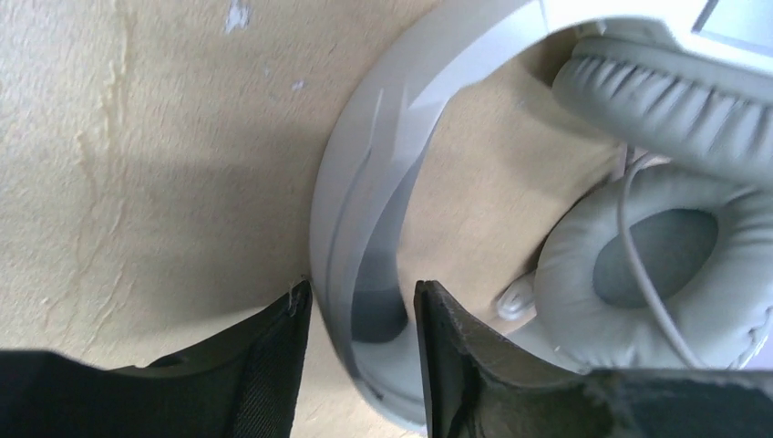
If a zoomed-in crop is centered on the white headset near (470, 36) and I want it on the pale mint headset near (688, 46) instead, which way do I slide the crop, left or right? right
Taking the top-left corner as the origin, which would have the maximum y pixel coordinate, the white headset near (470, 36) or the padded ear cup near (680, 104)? the padded ear cup
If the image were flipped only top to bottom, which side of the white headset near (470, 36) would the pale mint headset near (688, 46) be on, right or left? right
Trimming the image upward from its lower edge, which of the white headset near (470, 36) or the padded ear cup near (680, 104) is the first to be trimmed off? the padded ear cup
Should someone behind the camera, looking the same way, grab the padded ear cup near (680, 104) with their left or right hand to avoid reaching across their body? right
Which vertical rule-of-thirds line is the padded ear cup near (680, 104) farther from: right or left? left
